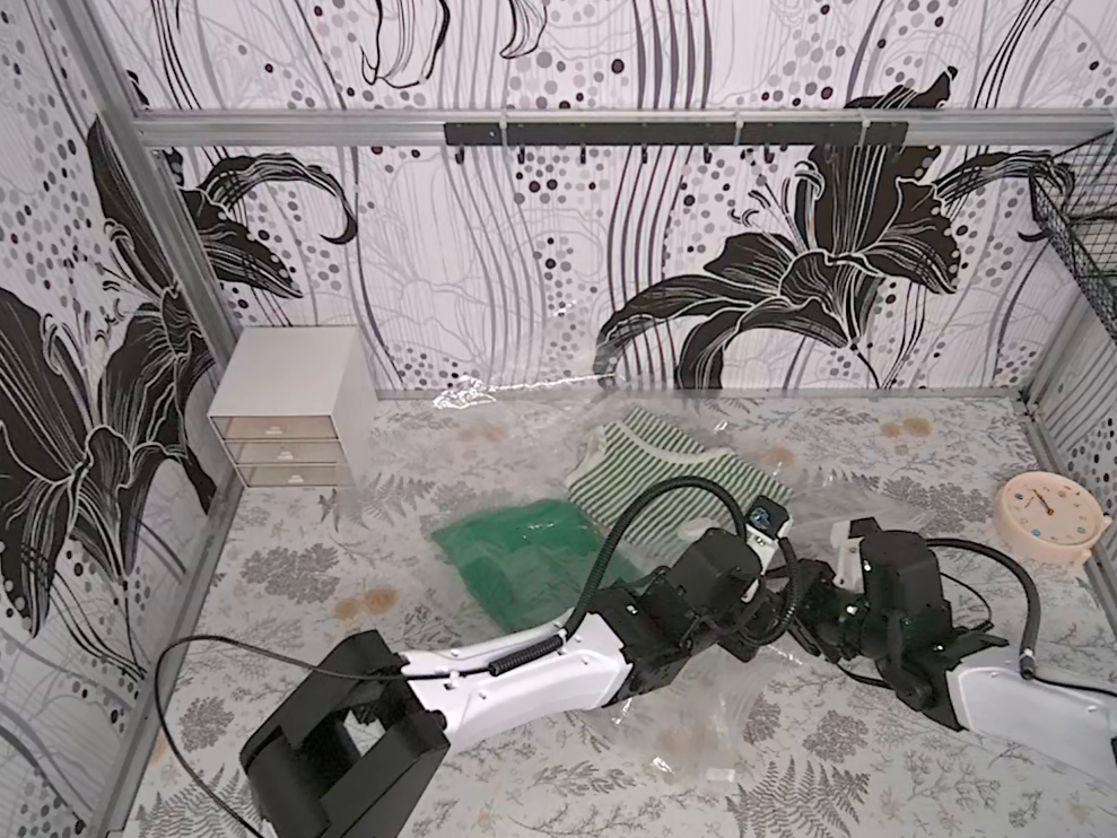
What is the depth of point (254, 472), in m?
1.140
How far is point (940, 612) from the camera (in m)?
0.719
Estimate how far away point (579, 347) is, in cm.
121.2
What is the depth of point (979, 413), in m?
1.214
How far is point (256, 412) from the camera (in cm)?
104.1
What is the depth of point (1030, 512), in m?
1.064
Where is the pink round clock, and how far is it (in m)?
(1044, 517), 1.058 m
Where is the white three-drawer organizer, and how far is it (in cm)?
(291, 406), 102.5 cm
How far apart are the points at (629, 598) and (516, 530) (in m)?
0.392
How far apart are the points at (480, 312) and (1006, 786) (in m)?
0.867
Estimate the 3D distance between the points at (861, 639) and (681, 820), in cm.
26.8
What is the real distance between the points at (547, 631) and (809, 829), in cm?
43.8
